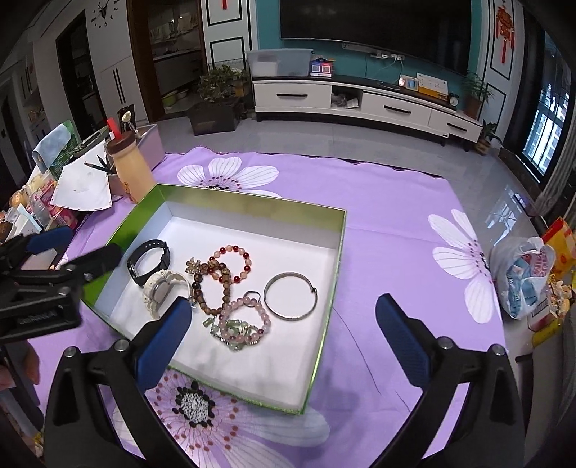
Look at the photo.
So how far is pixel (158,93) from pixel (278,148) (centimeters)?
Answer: 196.0 centimeters
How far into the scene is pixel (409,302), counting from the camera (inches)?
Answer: 9.3 inches
